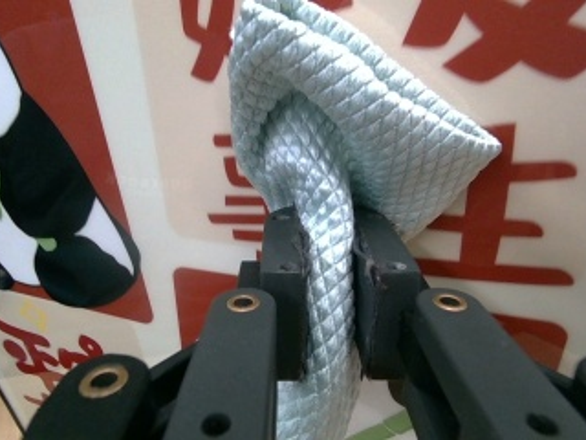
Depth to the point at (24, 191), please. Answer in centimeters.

Approximately 16 cm.

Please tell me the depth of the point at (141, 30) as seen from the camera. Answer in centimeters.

Approximately 11 cm.

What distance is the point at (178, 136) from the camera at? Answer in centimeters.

Approximately 12 cm.

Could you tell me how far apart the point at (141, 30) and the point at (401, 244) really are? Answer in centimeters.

Approximately 9 cm.

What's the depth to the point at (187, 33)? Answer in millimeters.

Approximately 107 mm.

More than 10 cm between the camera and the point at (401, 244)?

No.

